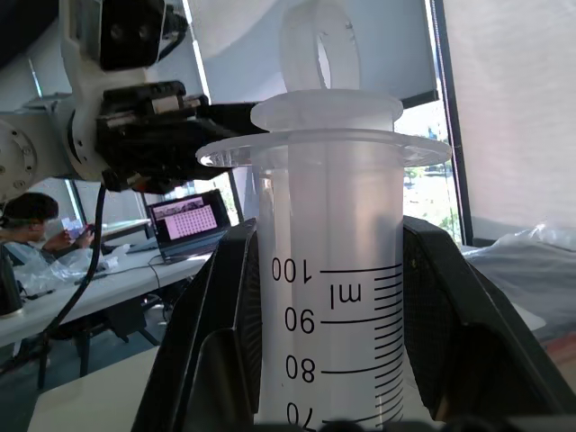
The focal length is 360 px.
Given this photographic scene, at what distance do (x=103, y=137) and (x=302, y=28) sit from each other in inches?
6.22

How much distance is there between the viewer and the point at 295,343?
8.0 centimetres

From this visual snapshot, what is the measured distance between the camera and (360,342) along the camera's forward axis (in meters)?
0.077

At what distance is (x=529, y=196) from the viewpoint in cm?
81.5

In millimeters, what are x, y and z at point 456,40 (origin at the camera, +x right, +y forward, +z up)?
(417, 845, 423)

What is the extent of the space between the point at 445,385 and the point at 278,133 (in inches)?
2.36

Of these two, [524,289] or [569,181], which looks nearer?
[524,289]

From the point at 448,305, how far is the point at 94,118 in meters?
0.205

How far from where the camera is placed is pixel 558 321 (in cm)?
35.7

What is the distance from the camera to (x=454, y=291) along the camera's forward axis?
65 mm

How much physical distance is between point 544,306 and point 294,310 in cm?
42.0

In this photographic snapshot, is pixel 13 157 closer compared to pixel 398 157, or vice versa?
pixel 398 157

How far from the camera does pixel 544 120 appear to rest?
2.406 feet

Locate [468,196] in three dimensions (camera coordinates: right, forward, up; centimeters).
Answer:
(49.3, 94.0, 5.3)

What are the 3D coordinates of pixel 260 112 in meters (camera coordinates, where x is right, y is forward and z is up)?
(-0.005, 0.085, 0.025)

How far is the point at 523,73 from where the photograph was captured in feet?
2.420

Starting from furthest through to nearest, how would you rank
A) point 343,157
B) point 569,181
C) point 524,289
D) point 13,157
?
point 569,181 > point 524,289 > point 13,157 > point 343,157

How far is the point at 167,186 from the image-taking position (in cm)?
20.6

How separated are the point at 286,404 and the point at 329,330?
0.023m

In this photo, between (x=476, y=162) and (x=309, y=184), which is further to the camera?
(x=476, y=162)

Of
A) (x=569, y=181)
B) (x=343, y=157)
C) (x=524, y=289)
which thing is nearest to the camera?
(x=343, y=157)

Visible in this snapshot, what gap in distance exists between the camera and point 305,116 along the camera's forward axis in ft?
0.266

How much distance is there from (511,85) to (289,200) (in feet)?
2.919
